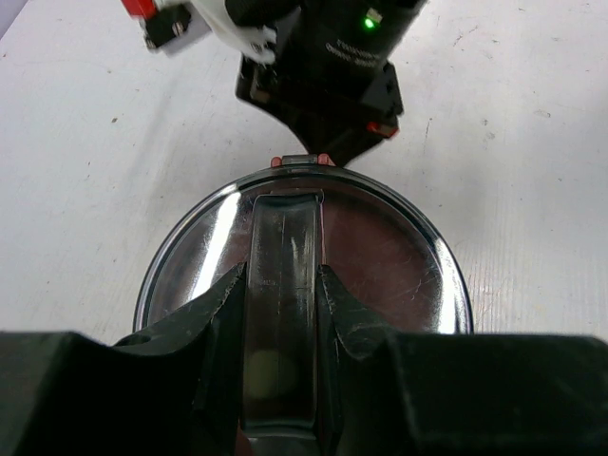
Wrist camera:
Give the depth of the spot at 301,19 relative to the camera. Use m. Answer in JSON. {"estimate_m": 0.192}
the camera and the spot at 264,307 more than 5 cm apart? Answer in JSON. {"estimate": true}
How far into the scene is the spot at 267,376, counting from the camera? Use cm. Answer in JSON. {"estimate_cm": 11.3}
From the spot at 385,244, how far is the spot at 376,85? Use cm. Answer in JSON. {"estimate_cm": 11.0}
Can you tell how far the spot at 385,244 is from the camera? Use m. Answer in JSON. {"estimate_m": 0.164}
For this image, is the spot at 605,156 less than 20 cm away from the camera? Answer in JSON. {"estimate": false}
